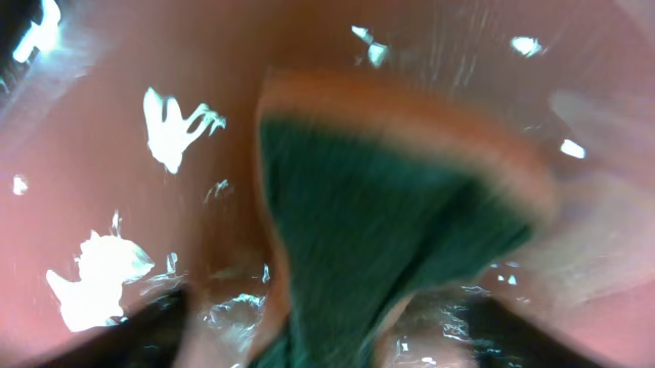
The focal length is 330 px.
<question>is the camera less than 10 cm away from the green-and-orange scrubbing sponge @ [389, 235]</question>
<answer>yes</answer>
<question>which is nearer, pixel [172, 266] or pixel [400, 83]</question>
<answer>pixel [400, 83]</answer>
<question>Find the distance between pixel [178, 282] and the camera.</question>
<answer>~9.5 cm</answer>
<question>At what distance from the camera does pixel [322, 172] appear?</question>
<answer>~7.5 cm</answer>
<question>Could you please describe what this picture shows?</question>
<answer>A blurry close-up shows a dark green, sponge-like object with an orange-brown edge on a glossy reddish-brown surface with bright reflections, with dark gripper tips at the bottom.</answer>
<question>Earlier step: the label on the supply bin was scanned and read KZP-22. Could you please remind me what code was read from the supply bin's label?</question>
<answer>KZP-22</answer>
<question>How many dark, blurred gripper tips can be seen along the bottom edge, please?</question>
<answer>Two tips</answer>
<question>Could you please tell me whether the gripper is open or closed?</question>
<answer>The gripper is open.</answer>
